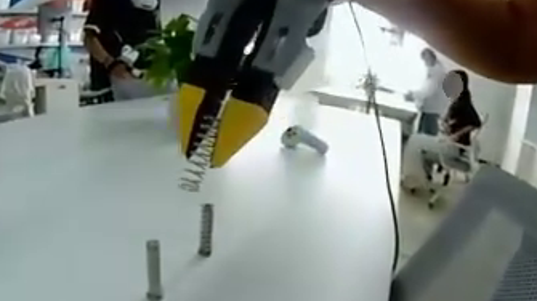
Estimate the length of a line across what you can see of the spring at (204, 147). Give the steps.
Physical span ≈ 5.1 cm
Endpoints: (188, 191), (216, 118)
Apparent span = sqrt((216 - 188)^2 + (191 - 118)^2) = 78 px
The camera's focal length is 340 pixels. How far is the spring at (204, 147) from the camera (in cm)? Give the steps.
Depth = focal length * physical span / apparent span = 340 * 5.1 / 78 = 22.2 cm
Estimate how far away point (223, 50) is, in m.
0.214
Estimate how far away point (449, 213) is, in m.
0.329
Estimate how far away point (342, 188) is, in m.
0.630
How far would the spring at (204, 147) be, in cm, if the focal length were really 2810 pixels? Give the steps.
Depth = focal length * physical span / apparent span = 2810 * 5.1 / 78 = 183.7 cm
